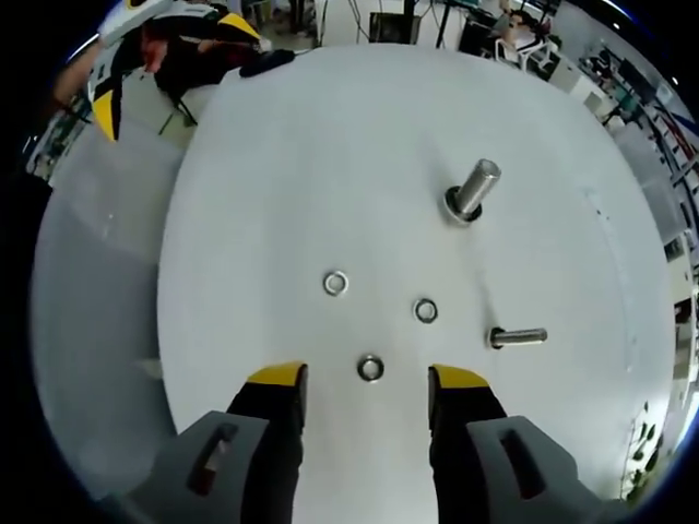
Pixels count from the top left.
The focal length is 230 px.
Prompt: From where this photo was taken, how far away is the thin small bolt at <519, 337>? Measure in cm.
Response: 12.0 centimeters.

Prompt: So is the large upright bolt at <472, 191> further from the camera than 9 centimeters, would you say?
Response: Yes.

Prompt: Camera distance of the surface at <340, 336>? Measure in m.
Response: 0.158 meters.

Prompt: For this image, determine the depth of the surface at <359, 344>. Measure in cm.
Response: 15.7 centimeters.

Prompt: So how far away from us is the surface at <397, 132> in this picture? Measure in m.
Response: 0.220 meters.

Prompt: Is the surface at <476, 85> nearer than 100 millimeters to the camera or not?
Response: No.

